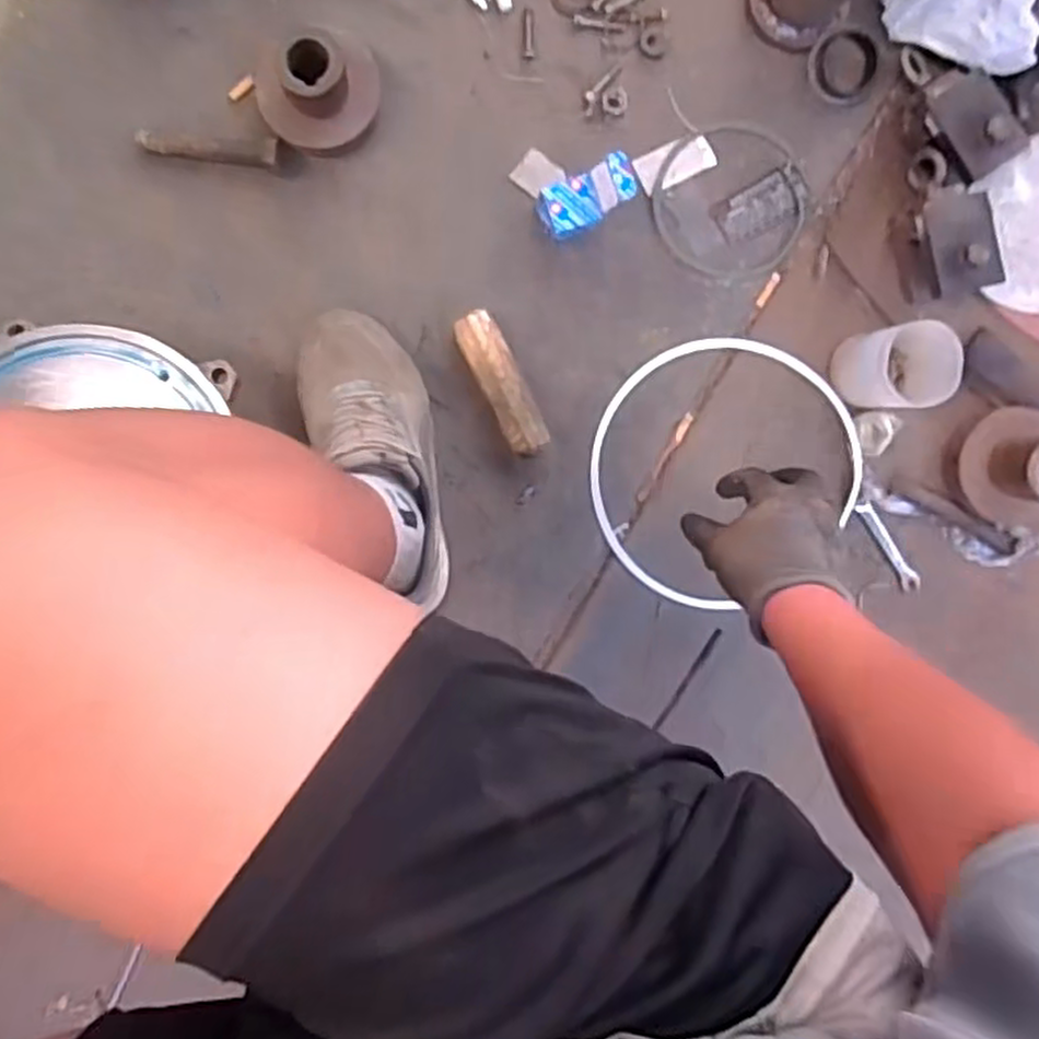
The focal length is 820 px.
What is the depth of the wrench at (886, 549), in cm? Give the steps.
Edges: (858, 502), (916, 590)
Actual size parallel to the image plane ~ 10.5 cm
Size in the image = sqrt((916 - 858)**2 + (590 - 502)**2) = 105 px
Depth = focal length * actual size / size in the image = 820 * 10.5 / 105 = 82.0 cm
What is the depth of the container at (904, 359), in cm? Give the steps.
Edges: (828, 367), (964, 366)
Actual size parallel to the image plane ~ 12.8 cm
Size in the image = sqrt((964 - 828)**2 + (367 - 366)**2) = 136 px
Depth = focal length * actual size / size in the image = 820 * 12.8 / 136 = 77.2 cm
